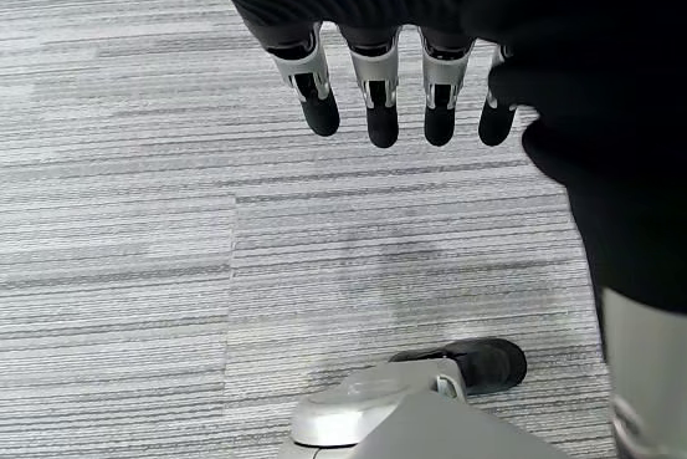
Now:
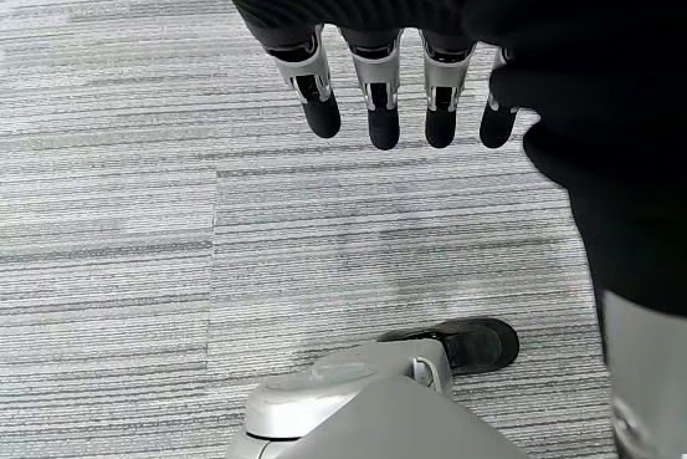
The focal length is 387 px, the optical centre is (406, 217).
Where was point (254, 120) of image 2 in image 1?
[271, 148]
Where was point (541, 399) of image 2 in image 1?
[548, 419]
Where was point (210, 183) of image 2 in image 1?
[229, 209]
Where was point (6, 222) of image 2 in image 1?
[33, 247]
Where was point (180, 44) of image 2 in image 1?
[202, 77]
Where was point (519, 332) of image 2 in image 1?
[527, 352]
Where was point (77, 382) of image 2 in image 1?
[99, 403]
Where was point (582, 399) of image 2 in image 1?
[588, 419]
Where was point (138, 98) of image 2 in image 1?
[162, 129]
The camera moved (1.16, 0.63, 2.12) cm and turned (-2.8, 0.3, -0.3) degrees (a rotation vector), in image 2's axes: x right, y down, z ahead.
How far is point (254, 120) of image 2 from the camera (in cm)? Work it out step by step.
Same point in image 1: (271, 148)
Lens distortion: small
Without the rotation = (271, 148) rotated by (2.8, -0.3, 0.3) degrees = (268, 127)
Disparity in x = 268 - 254 = 14 px
Pixels from centre = 268 - 406 = -138 px
Depth = (focal length * move right - pixels from centre * move ahead) / disparity = (387 * 1.16 - (-138) * 2.12) / 14 = (448.92 - (-292.56)) / 14 = 741.48 / 14 = 53.0 cm
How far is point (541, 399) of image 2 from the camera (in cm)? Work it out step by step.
Same point in image 1: (548, 419)
Lens distortion: small
Without the rotation = (548, 419) rotated by (2.8, -0.3, 0.3) degrees = (541, 396)
Disparity in y = 396 - 399 = -3 px, too small to triangulate
Depth: about 45.7 cm
